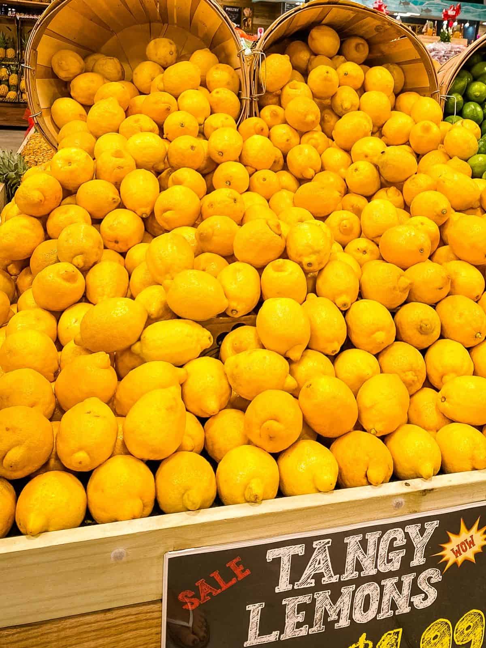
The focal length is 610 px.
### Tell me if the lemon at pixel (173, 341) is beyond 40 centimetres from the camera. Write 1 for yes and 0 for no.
1

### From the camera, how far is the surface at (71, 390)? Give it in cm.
63.8

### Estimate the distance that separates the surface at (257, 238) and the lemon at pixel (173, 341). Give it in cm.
16.0

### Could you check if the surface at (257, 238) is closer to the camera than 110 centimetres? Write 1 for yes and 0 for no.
1

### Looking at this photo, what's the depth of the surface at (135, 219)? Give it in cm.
82.5

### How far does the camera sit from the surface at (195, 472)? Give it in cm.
59.2

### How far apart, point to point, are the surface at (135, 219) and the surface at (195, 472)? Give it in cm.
37.9

